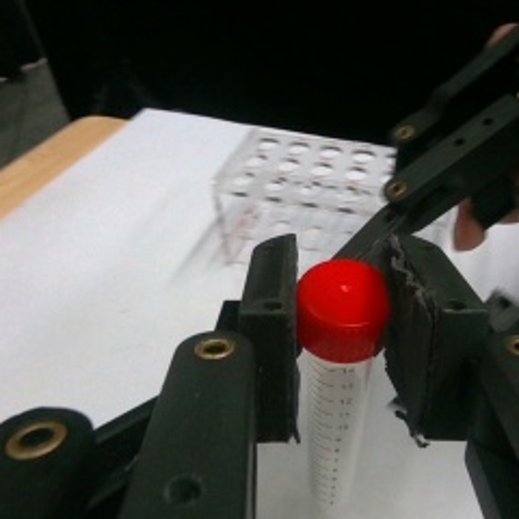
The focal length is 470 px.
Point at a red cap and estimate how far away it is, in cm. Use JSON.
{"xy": [344, 308], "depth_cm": 8.7}
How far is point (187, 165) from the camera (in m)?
0.458
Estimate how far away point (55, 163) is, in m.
0.505
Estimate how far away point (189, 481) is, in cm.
4.9
